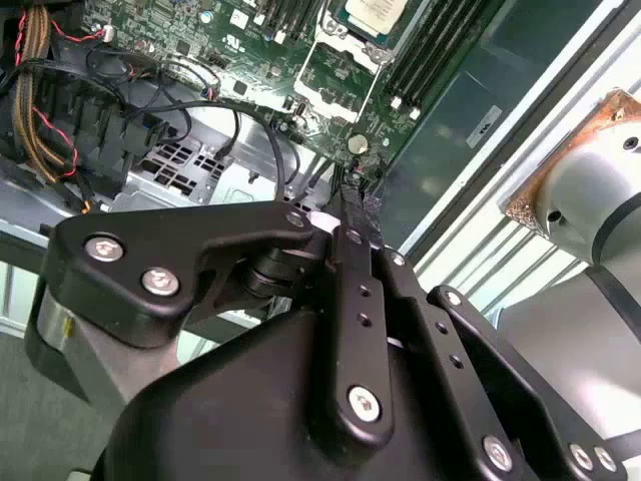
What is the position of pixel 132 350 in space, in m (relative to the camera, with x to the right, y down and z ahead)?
(-0.032, 0.019, 0.069)

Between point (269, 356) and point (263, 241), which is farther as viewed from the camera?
point (263, 241)

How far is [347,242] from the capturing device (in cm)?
11.3

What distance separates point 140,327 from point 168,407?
1.7 centimetres

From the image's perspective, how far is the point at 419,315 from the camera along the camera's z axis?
96 mm

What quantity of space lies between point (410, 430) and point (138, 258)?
0.058 m

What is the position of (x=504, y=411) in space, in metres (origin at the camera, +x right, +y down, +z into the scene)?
(0.046, 0.043, 0.097)

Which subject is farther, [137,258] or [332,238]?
[332,238]

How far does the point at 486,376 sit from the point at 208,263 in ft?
0.247

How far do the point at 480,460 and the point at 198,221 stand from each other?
0.072 m

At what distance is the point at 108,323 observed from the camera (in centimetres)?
6.7

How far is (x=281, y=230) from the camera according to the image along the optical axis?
0.106m

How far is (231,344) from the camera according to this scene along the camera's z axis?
7.1 cm

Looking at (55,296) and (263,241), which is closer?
(55,296)

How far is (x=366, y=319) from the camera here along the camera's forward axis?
0.275ft

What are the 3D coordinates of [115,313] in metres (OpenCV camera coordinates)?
(-0.034, 0.012, 0.066)

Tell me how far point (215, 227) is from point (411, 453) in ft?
0.200

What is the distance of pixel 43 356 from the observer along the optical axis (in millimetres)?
79

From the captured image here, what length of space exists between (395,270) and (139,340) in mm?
74

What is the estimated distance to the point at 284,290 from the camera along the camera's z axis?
0.116 m

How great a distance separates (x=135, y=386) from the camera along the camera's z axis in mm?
64
